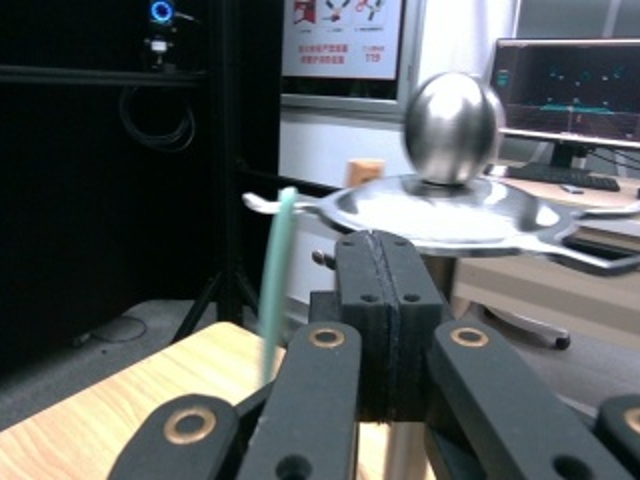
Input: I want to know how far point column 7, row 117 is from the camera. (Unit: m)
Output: 1.256
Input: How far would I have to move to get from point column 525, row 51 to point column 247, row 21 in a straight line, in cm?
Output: 99.6
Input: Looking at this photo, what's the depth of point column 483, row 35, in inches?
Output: 60.1
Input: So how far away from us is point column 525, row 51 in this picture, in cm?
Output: 154.8
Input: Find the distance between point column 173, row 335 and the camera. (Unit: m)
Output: 1.830
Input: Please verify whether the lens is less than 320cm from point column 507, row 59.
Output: yes
